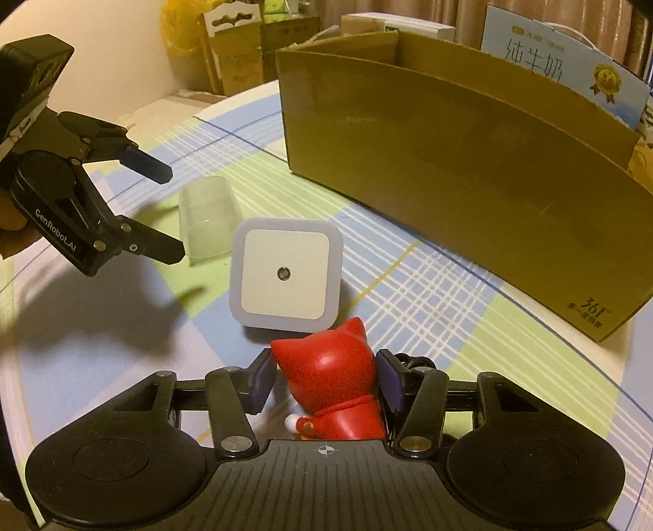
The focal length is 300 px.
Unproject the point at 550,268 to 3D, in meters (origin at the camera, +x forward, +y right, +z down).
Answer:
(0.171, 0.157, -0.010)

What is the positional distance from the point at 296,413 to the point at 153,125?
1.381 metres

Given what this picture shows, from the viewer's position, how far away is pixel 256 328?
19.1 centimetres

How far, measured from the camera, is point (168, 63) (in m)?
1.152

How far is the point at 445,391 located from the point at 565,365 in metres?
0.169

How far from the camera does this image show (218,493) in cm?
4.2

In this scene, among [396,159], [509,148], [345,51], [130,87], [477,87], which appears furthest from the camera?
[130,87]

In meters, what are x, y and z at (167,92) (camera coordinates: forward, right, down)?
(1.276, -0.870, -1.042)

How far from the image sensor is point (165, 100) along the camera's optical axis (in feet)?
4.058

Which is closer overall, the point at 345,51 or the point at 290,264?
the point at 290,264

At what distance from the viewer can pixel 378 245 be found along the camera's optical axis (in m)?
0.235

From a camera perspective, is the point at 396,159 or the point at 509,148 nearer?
the point at 509,148

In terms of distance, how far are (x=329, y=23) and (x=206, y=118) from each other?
4.943 feet

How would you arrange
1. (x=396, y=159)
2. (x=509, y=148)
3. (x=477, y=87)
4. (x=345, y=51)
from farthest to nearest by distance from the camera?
(x=477, y=87) > (x=345, y=51) > (x=396, y=159) > (x=509, y=148)

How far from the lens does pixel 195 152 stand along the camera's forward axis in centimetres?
33.2

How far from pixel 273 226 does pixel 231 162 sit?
19.1 centimetres

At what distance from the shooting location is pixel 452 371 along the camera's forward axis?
0.564ft

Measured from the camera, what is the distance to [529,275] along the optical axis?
0.618 ft

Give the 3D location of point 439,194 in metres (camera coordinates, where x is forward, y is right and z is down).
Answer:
(0.199, 0.080, -0.062)

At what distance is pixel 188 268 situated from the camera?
221 millimetres

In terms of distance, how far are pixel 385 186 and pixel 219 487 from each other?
226 millimetres

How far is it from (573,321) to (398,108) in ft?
0.673

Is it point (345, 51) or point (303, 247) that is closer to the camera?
point (303, 247)
